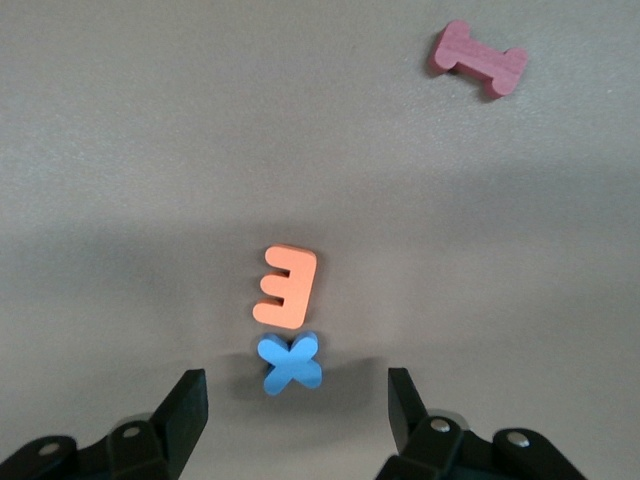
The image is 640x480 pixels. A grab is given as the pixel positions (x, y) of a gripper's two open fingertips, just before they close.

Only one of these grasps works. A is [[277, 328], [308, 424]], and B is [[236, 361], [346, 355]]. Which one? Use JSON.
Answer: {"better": "B", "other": "blocked"}

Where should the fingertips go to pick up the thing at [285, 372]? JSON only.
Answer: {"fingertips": [[236, 363], [346, 357]]}

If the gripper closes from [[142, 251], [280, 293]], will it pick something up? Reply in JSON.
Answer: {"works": false, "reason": "finger_hits_object"}

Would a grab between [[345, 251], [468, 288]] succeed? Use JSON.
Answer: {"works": false, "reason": "misses"}

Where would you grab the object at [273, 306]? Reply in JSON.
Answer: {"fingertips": [[235, 272], [337, 297]]}

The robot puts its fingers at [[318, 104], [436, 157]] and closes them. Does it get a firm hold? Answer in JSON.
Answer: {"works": false, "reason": "misses"}

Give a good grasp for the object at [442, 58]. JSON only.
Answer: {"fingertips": [[408, 62], [536, 69]]}

